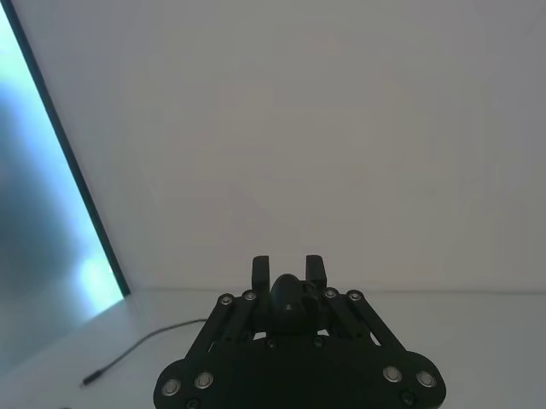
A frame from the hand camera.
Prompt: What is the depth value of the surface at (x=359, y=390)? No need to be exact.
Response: The camera sees the surface at (x=359, y=390) at a depth of 0.10 m.

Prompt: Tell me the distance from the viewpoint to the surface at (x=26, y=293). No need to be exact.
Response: The camera sees the surface at (x=26, y=293) at a depth of 1.01 m.

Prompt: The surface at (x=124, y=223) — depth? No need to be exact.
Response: The surface at (x=124, y=223) sits 0.86 m from the camera.

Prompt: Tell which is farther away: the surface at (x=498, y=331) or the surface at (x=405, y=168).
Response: Of the surface at (x=498, y=331) and the surface at (x=405, y=168), the more distant from the viewpoint is the surface at (x=405, y=168).

